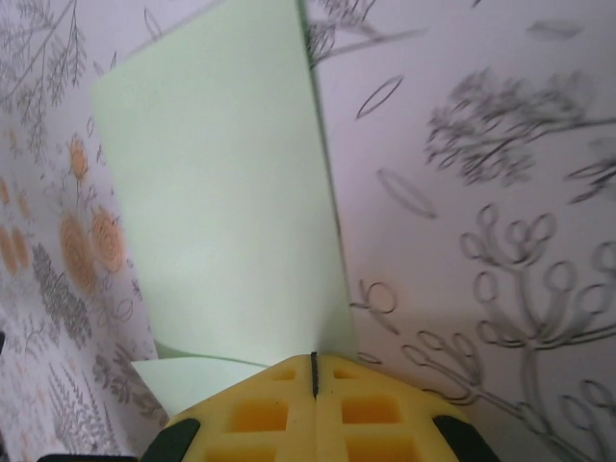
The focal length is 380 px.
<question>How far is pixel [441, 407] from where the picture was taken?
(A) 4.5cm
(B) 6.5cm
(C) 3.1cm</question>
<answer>B</answer>
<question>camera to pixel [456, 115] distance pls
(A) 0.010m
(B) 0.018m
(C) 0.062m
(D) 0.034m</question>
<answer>C</answer>
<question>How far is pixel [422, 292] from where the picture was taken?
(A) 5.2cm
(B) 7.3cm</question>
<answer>B</answer>
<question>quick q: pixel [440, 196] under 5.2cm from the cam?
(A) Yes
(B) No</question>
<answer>B</answer>
